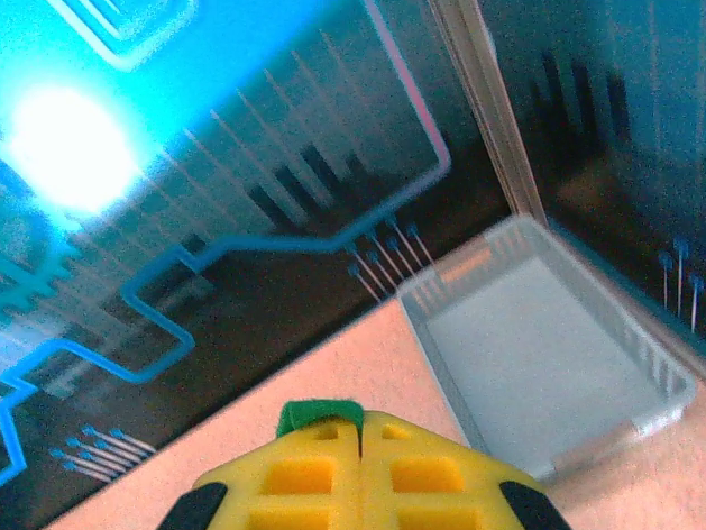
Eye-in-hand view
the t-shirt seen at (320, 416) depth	0.08m
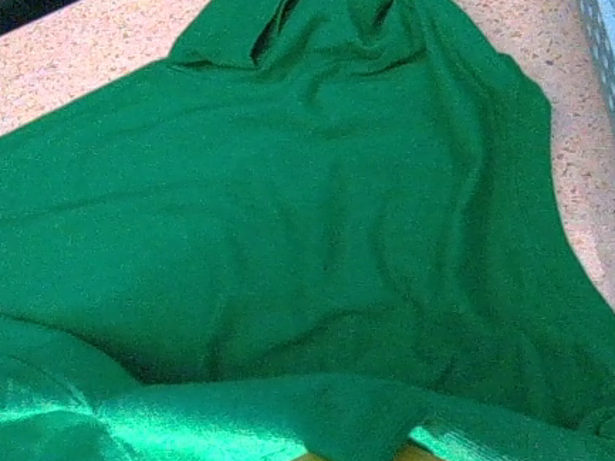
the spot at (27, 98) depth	0.46m
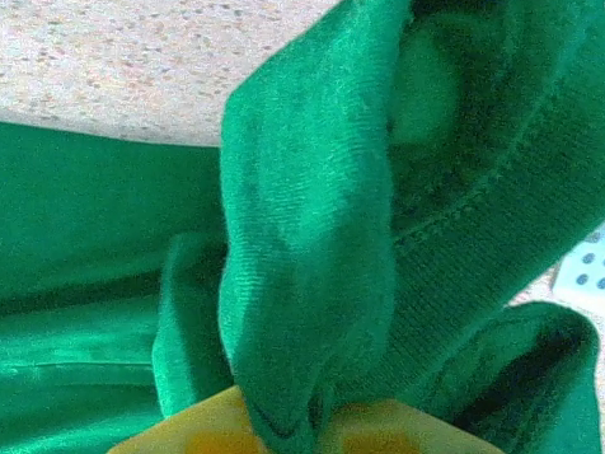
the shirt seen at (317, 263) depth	0.07m
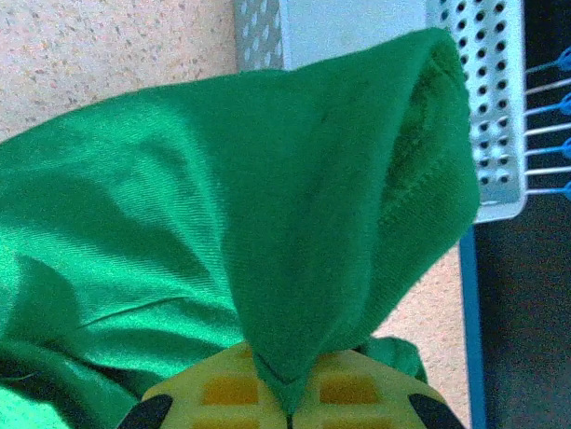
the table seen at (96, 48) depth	0.21m
